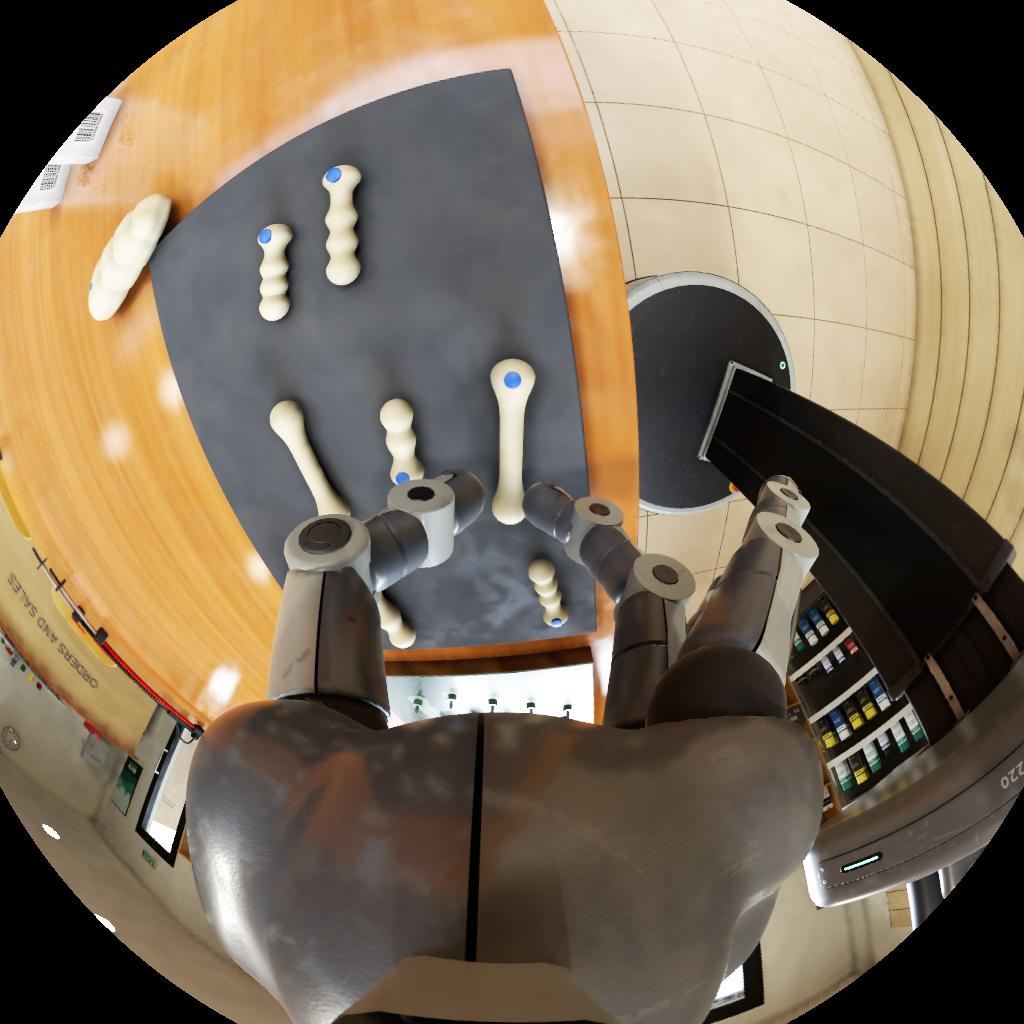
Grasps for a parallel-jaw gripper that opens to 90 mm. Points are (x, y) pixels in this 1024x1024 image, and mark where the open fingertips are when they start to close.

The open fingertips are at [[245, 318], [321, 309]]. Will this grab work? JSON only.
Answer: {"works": true}

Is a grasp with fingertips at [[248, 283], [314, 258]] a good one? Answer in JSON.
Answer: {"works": true}

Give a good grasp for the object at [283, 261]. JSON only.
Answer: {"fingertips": [[257, 277], [305, 266]]}

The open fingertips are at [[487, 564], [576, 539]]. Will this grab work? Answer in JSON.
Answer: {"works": false, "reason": "slips"}

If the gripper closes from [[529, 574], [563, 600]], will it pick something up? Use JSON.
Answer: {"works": false, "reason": "too_narrow"}

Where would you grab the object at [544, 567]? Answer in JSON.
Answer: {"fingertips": [[521, 593], [573, 582]]}

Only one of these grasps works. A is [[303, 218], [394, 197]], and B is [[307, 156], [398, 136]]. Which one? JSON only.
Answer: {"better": "A", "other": "misses"}

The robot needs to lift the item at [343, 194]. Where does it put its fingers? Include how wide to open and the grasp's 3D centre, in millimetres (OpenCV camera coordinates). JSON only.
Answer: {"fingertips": [[316, 234], [380, 218]], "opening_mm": 37, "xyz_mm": [-83, -143, 120]}

